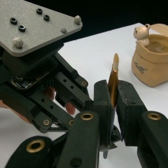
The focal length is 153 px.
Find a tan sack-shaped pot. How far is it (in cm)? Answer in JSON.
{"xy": [155, 59], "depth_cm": 25.5}
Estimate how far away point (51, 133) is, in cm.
23.7
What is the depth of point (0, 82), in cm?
13.1
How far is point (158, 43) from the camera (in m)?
0.303
